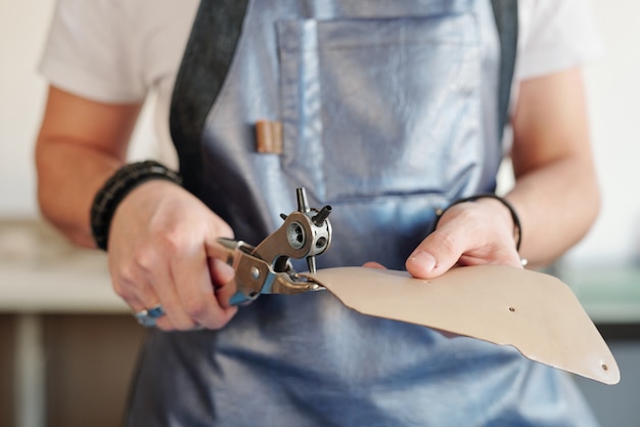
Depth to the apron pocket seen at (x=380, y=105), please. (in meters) ~1.07 meters.
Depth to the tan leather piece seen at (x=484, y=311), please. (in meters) ~0.86 meters.
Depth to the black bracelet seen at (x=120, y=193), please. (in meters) ~1.06 meters.
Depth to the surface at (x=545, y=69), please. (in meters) ~1.17 meters.
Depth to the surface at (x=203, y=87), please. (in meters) ~1.07 meters.
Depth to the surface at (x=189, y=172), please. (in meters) ~1.09 meters.
